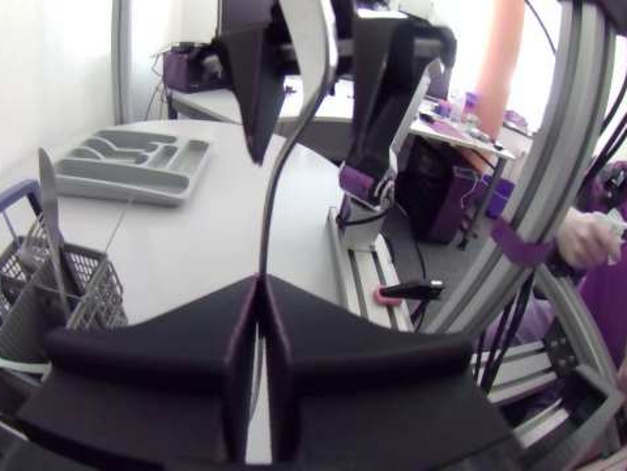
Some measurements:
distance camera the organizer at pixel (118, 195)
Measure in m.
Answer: Approximately 0.48 metres.
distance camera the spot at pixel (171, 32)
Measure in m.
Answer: Approximately 1.52 metres.
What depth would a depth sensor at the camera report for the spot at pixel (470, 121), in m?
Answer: Approximately 1.71 metres.
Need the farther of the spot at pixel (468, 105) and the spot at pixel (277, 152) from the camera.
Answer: The spot at pixel (468, 105).
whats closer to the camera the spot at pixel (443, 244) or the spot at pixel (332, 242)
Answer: The spot at pixel (332, 242).
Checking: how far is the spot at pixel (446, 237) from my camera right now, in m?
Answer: Approximately 1.85 metres.
